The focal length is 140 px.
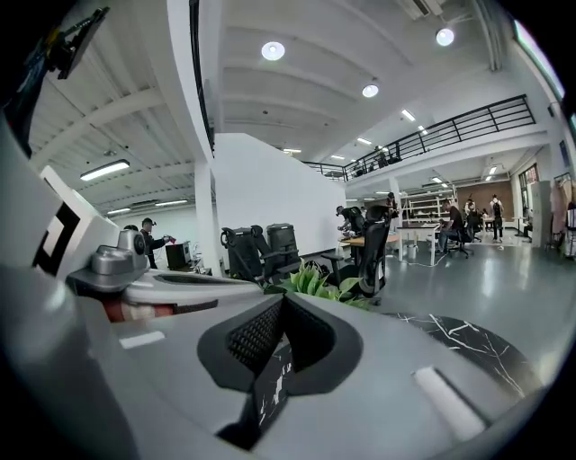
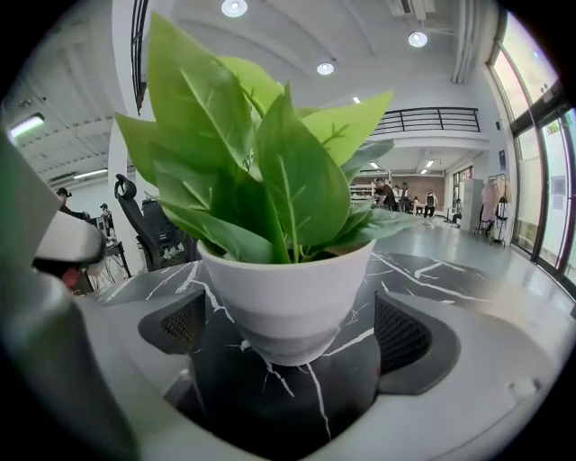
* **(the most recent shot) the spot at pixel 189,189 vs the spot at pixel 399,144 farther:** The spot at pixel 399,144
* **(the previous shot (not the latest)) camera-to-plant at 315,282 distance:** 0.36m
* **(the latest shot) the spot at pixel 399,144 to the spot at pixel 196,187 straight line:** 5.12m
